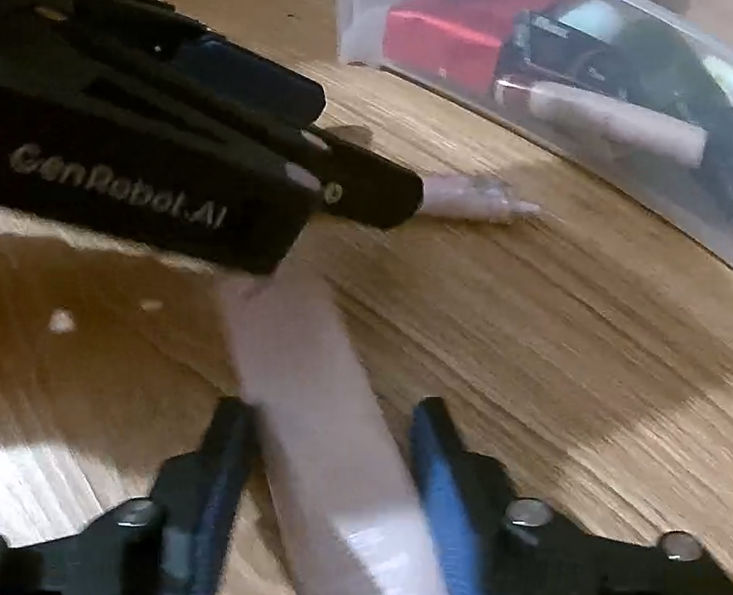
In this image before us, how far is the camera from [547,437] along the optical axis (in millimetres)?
130

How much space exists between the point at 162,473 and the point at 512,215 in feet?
0.427

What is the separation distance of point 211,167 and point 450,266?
0.099 metres

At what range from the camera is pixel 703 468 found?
124 millimetres

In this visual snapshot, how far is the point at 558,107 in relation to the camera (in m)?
0.175

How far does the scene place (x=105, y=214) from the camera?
7.0 cm

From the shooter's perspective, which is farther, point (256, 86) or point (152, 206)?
point (256, 86)

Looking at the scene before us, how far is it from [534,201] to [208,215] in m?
0.131

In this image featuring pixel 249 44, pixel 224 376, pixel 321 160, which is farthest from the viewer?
pixel 249 44

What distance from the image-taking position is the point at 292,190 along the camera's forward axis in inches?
3.27

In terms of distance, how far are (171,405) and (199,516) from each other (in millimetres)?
58

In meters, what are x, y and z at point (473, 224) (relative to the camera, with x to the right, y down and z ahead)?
(0.035, -0.024, 0.170)

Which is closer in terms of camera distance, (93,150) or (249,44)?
(93,150)

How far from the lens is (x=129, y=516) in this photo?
73 mm

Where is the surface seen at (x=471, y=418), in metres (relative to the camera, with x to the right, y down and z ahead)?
(0.027, 0.031, 0.132)

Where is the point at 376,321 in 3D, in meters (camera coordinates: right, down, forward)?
(0.003, 0.007, 0.147)

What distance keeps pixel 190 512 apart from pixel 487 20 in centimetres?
17.6

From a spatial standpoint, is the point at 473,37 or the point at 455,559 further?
the point at 473,37

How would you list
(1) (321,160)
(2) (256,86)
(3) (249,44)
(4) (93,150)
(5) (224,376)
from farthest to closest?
(3) (249,44) > (2) (256,86) > (5) (224,376) > (1) (321,160) > (4) (93,150)

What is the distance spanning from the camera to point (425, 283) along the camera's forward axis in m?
0.156

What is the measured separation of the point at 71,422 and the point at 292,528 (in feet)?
0.230

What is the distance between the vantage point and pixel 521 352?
0.144 meters

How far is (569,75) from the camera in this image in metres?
0.161
